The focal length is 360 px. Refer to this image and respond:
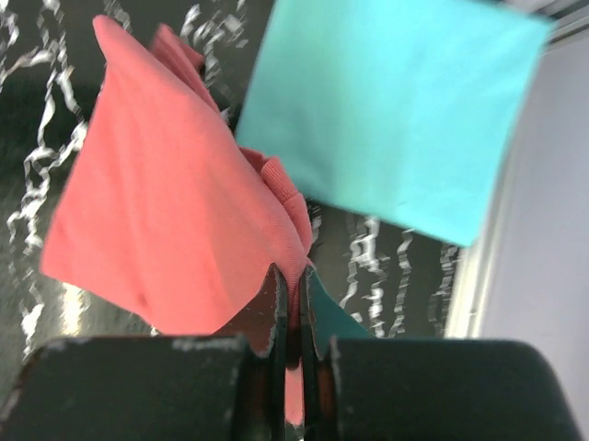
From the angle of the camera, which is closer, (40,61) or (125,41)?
(125,41)

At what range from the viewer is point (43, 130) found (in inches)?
11.33

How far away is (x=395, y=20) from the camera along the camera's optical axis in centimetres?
29.3

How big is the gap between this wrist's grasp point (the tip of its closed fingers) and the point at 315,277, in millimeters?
24

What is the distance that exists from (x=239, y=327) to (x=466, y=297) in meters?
0.34

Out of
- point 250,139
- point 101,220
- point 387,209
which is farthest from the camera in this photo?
point 387,209

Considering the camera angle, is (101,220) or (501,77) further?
(501,77)

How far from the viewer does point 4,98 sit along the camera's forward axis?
0.28 metres

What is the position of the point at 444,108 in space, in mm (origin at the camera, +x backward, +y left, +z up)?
(-311, -127, 100)

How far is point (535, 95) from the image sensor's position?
352mm

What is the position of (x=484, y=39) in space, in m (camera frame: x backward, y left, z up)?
(-0.304, -0.159, 0.159)

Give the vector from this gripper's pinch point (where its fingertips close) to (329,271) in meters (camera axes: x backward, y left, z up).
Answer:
(-0.189, -0.031, -0.025)

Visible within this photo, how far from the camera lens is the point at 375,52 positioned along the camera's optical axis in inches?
11.66

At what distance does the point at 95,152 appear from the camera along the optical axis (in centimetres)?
26.3

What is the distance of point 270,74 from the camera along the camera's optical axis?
0.954 ft

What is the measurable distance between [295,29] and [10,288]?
1.049 ft

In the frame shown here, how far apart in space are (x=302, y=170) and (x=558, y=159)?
232mm

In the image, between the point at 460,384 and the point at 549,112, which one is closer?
the point at 460,384

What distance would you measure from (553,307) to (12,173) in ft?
1.53

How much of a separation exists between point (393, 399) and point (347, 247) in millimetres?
310

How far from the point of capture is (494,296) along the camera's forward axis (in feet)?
1.18

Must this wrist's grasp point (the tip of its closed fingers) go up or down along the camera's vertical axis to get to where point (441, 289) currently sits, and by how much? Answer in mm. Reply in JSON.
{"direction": "down", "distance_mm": 46}

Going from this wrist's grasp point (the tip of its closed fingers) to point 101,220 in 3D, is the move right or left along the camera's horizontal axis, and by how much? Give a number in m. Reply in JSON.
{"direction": "left", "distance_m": 0.144}

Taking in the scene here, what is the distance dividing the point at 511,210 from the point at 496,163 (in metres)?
0.06

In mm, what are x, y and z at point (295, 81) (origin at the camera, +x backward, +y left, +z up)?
(-294, 2, 117)

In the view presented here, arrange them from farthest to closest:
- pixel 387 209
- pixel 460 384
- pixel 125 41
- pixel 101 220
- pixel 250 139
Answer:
pixel 387 209 → pixel 250 139 → pixel 101 220 → pixel 125 41 → pixel 460 384

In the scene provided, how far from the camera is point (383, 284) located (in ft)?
1.14
